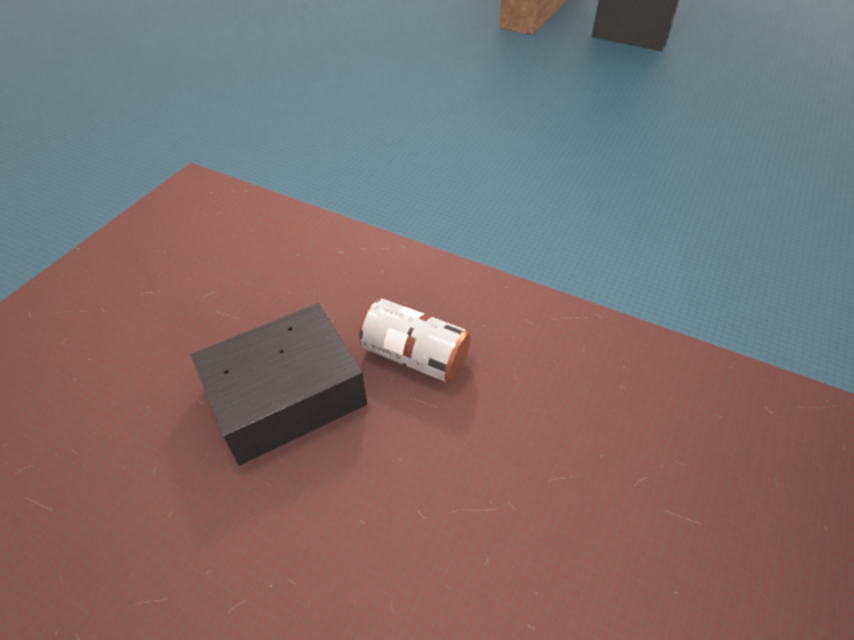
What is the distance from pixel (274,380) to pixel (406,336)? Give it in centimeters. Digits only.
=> 15.6
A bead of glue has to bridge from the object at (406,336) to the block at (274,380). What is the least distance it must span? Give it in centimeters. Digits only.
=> 2.5
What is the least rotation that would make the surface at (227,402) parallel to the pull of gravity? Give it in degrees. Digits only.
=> 90
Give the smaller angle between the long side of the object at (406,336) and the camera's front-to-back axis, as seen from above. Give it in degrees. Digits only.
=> 62
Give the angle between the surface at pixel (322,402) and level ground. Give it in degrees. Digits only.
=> 90
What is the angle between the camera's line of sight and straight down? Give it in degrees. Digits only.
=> 41
